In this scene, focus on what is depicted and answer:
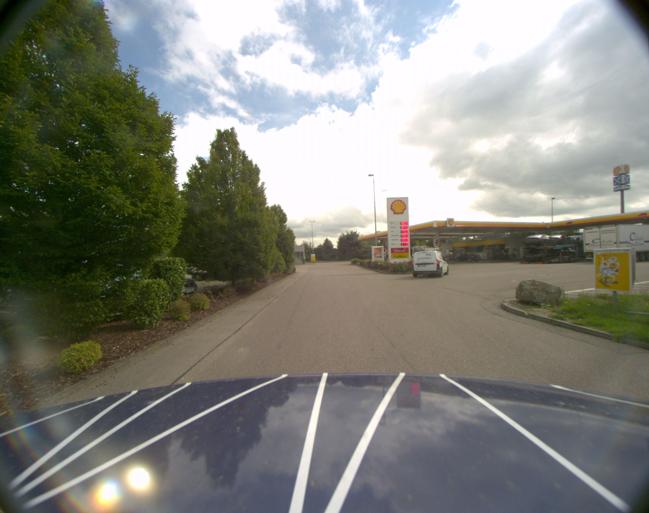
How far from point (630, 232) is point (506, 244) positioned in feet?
56.9

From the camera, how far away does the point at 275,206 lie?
62.3 feet

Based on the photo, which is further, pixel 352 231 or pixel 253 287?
pixel 352 231

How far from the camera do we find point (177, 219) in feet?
12.9

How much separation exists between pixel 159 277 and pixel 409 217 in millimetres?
20707

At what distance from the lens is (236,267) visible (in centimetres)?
816

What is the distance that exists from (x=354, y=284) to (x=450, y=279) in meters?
6.36

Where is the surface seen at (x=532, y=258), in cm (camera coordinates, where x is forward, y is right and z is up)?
(2722, 2475, 12)

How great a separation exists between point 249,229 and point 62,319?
5.67 metres

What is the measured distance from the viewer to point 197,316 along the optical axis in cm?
605

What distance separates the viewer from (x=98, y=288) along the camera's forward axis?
10.4ft

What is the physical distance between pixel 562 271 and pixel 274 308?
2137 centimetres

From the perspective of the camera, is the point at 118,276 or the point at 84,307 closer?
the point at 84,307

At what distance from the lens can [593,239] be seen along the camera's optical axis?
25054 mm

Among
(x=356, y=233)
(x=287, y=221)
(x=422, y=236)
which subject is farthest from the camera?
(x=356, y=233)

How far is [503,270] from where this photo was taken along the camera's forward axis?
1940 centimetres

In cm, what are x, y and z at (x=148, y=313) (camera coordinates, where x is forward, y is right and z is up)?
(445, -347, -107)

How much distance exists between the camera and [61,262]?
2953mm

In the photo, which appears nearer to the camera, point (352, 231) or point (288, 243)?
point (288, 243)

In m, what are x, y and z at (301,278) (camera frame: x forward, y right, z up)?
(17.82, -1.89, -1.50)

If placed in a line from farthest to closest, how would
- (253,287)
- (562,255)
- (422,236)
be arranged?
(422,236) > (562,255) > (253,287)

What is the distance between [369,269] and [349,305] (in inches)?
800

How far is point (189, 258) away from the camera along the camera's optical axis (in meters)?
8.16
